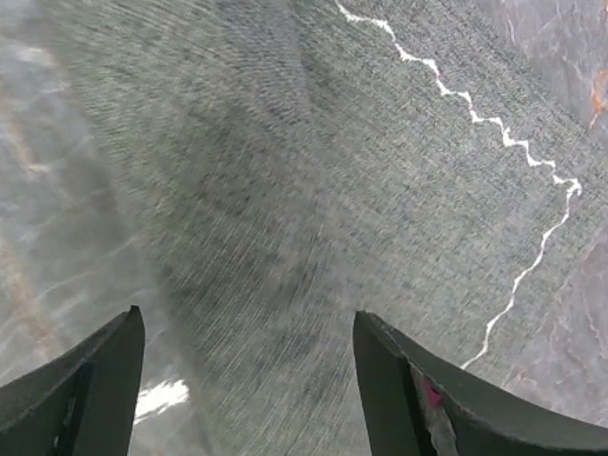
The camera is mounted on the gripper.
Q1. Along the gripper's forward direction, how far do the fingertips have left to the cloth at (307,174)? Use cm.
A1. Looks like 6 centimetres.

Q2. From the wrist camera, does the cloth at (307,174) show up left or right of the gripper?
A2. Looks like right.

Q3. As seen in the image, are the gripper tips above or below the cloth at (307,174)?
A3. In the image, the gripper tips are below the cloth at (307,174).

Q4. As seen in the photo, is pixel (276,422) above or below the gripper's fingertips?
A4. In the photo, pixel (276,422) is below the gripper's fingertips.

